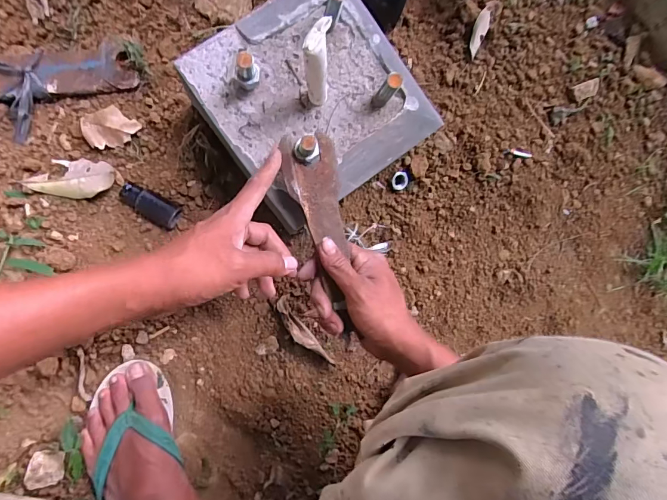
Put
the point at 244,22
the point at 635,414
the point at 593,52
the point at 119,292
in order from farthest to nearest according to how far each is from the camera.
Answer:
1. the point at 593,52
2. the point at 244,22
3. the point at 119,292
4. the point at 635,414

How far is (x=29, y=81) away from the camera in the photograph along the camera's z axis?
507 millimetres

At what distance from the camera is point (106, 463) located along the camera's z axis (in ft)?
1.527

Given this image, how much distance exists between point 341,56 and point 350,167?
12.0cm

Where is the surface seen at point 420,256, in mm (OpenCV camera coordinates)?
(119, 9, 557)

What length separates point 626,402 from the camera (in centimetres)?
15.1

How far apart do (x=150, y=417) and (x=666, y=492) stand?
48.2 centimetres

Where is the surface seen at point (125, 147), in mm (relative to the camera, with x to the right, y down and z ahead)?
(-269, -133, 523)

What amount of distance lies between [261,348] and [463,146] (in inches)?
15.40

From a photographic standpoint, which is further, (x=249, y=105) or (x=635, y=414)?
(x=249, y=105)

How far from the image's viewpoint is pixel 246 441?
52.2 centimetres

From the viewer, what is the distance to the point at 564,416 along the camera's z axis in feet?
0.503

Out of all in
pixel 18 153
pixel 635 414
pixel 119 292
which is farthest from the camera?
pixel 18 153

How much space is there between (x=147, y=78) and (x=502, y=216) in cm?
51.4

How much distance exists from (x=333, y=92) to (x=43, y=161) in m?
0.389

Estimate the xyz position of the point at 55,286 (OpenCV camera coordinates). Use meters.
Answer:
(-0.176, 0.023, 0.255)

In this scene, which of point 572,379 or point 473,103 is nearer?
point 572,379

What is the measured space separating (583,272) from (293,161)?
0.471m

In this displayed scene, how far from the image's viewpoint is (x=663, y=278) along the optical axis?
0.591m

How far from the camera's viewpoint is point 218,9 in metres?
0.516

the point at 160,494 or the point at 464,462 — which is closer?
the point at 464,462

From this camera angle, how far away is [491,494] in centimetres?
15.7

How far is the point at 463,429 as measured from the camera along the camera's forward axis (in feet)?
0.576
